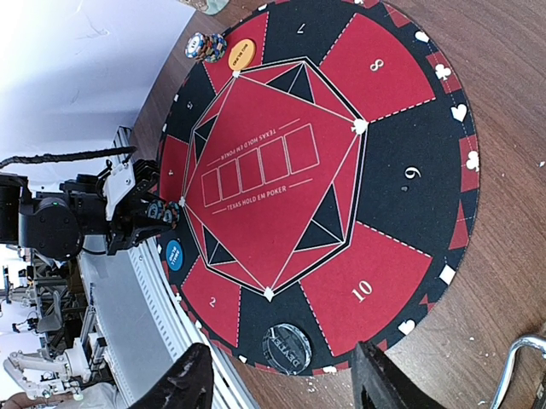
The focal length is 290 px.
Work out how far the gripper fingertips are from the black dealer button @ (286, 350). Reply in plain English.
Measured from the fingertips, the black dealer button @ (286, 350) is 22.3 cm away.
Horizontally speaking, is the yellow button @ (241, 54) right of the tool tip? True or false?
False
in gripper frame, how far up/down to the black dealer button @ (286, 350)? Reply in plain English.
In the gripper frame, the vertical correction needed to align with the black dealer button @ (286, 350) is 17.6 cm down.
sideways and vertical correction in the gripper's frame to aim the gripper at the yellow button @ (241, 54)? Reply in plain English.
The sideways and vertical offset from the gripper's axis to the yellow button @ (241, 54) is 5.0 cm left and 13.1 cm up.
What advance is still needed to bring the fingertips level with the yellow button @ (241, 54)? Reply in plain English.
The axial distance from the jaws to the yellow button @ (241, 54) is 34.8 cm.
